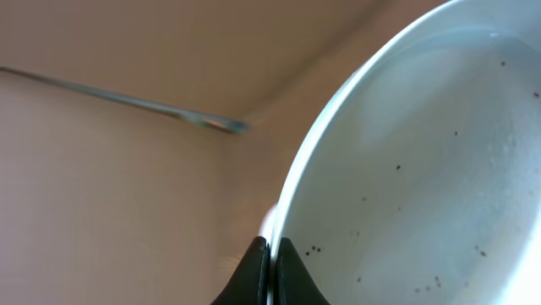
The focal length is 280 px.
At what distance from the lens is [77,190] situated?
0.665 m

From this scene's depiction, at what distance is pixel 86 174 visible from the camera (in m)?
0.688

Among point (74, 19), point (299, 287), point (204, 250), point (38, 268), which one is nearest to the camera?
point (299, 287)

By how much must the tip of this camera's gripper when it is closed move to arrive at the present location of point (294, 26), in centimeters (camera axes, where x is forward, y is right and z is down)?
(42.2, 4.4, -27.3)

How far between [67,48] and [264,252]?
702 mm

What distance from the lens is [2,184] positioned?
0.596 m

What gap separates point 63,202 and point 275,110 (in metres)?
0.554

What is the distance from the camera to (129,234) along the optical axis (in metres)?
0.694

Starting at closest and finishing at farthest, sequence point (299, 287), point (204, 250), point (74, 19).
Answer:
point (299, 287), point (74, 19), point (204, 250)

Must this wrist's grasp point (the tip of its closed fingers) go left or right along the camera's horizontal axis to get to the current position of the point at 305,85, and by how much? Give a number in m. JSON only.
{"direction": "right", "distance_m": 0.077}

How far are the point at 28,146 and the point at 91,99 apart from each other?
193 mm

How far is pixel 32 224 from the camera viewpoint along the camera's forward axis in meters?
0.599

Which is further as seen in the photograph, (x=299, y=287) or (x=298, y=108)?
(x=298, y=108)

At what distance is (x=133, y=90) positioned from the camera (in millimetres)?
736

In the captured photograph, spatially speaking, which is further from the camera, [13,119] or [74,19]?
[13,119]

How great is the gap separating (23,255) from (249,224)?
0.486 metres

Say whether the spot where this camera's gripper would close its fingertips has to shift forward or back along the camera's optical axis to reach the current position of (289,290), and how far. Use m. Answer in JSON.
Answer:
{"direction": "back", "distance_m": 0.035}

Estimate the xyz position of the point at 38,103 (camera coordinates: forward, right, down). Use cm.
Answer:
(68.6, -58.9, -12.5)

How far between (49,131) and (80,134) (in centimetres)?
6.5

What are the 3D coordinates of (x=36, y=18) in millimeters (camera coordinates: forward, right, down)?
(494, -426, -245)

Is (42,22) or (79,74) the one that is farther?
(79,74)

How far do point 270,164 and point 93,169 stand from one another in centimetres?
45.6

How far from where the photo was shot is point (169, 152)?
82.7 cm

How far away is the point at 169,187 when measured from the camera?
79.1cm

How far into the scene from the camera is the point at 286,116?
0.661 m

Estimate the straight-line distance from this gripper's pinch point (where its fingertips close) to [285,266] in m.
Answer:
0.025

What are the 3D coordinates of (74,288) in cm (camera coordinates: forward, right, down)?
(59.8, -43.4, 29.7)
